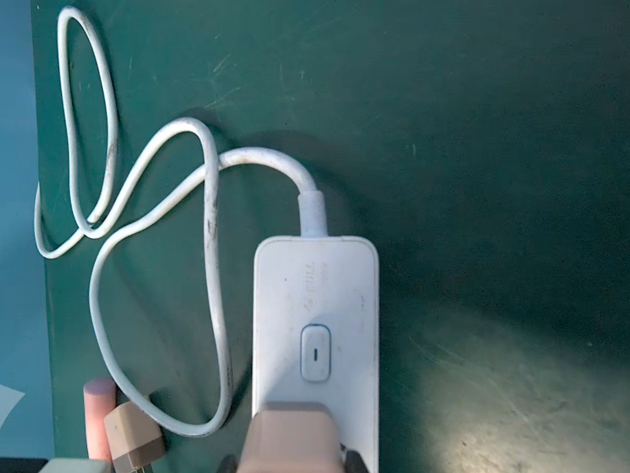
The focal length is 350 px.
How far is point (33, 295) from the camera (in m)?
0.452
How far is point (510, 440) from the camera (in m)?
0.119
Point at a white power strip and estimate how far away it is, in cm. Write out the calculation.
Pixel: (316, 343)
Edge pixels: (253, 359), (378, 359)
Apparent span = 378 − 253 = 125 px
True span ≈ 3.8 cm
Depth = focal length × true span ÷ apparent span = 350 × 3.8 ÷ 125 = 10.6 cm
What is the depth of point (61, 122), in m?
0.347
